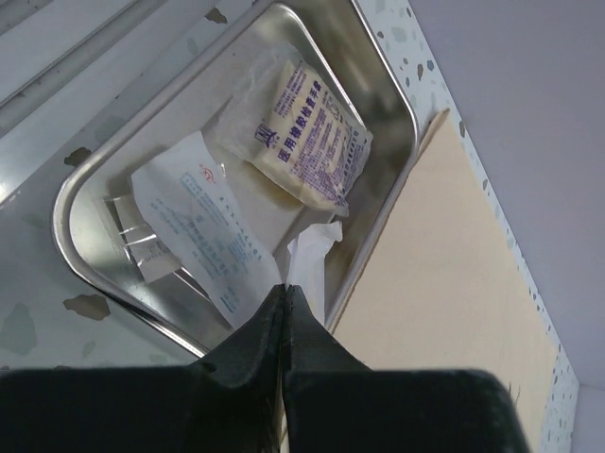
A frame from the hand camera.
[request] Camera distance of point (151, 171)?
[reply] 0.184m
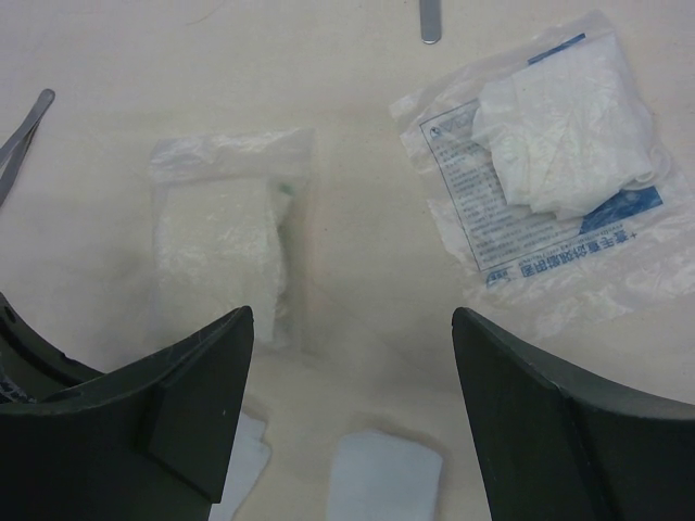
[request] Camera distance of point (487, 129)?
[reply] 0.194m
